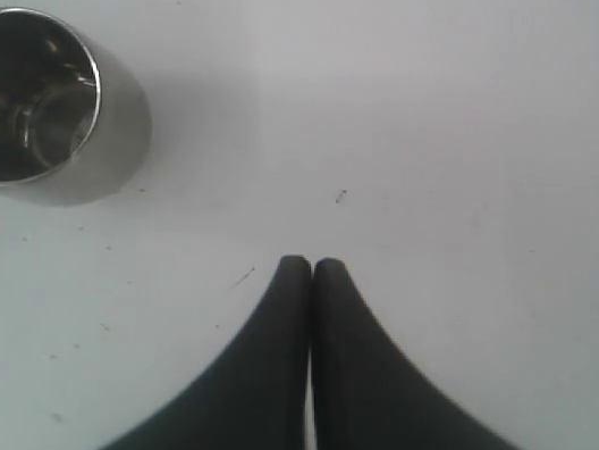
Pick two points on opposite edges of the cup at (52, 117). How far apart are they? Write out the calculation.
Real size ≈ 7.7 cm
Opposite edges: (52, 17), (52, 203)
Apparent size = 203 - 17 = 186 px
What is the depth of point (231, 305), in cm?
28.7
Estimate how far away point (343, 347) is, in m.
0.09
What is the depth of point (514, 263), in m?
0.29
